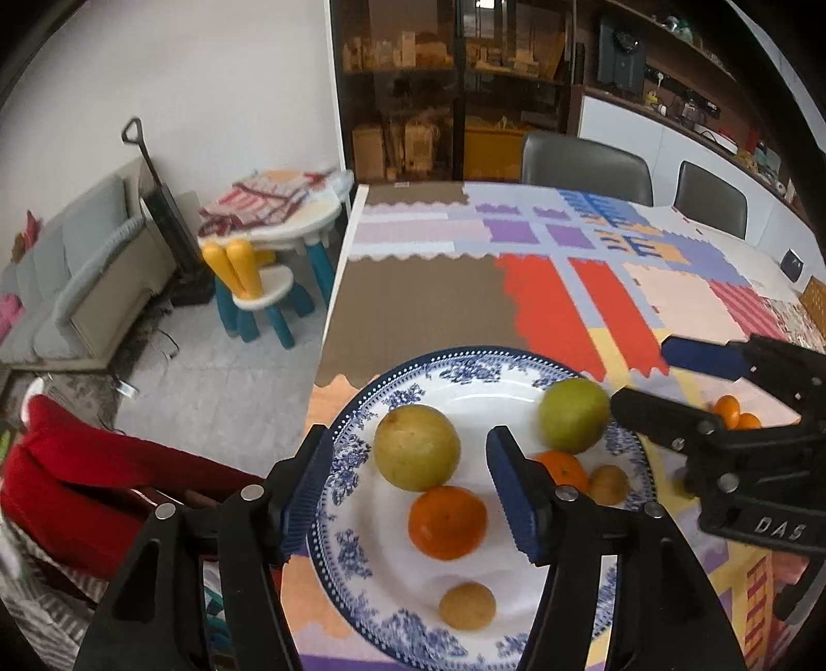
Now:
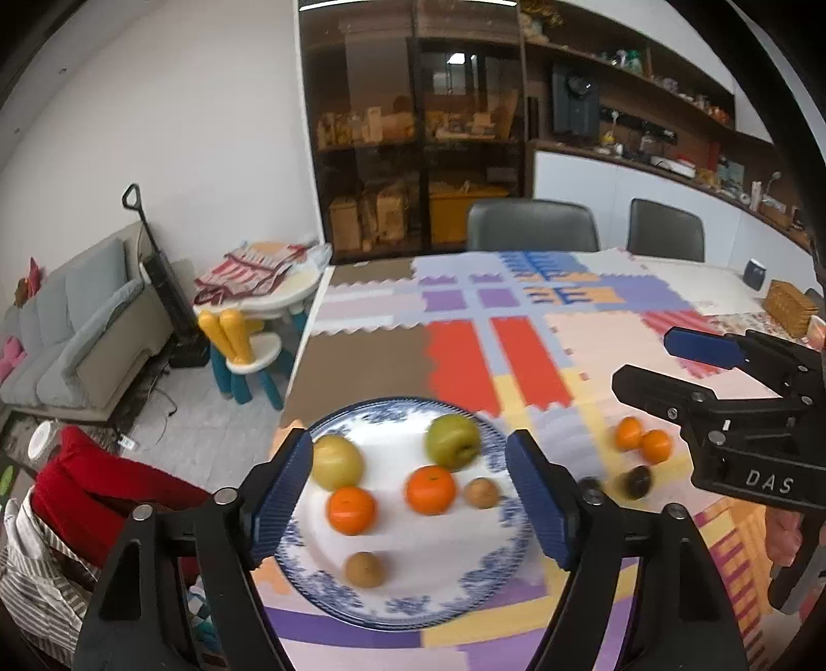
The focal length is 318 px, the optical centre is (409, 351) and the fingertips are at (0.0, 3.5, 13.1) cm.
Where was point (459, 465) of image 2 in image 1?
[583, 449]
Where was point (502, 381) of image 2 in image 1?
[598, 336]
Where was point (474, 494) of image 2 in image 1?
[603, 489]
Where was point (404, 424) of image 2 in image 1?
[499, 384]
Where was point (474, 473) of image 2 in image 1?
[598, 458]
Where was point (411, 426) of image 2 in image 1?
[509, 388]
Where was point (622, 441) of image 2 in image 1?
[728, 419]
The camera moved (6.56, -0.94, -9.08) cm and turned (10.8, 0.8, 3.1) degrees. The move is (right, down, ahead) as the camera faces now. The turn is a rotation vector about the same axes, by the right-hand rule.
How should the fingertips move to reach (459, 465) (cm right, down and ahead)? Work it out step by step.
In image 1: (583, 449)
Lens distortion: too large to triangulate
Estimated depth: about 24.5 cm
Right of the camera: about 4.1 cm
Down from the camera: about 9.3 cm
From the fingertips = (right, down, depth) - fingertips = (4.1, 9.3, 24.5) - (0.0, 3.5, 13.1) = (4.1, 5.8, 11.4) cm
Is that point where the fingertips would close? no
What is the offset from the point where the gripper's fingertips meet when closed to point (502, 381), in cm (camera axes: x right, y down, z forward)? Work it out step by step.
In image 1: (598, 336)
Lens distortion: too large to triangulate
Estimated depth: about 34.6 cm
Right of the camera: about 10.5 cm
Down from the camera: about 3.4 cm
From the fingertips = (right, down, depth) - fingertips = (10.5, 3.4, 34.6) - (0.0, 3.5, 13.1) = (10.5, -0.1, 21.5) cm
Is that point where the fingertips would close? no
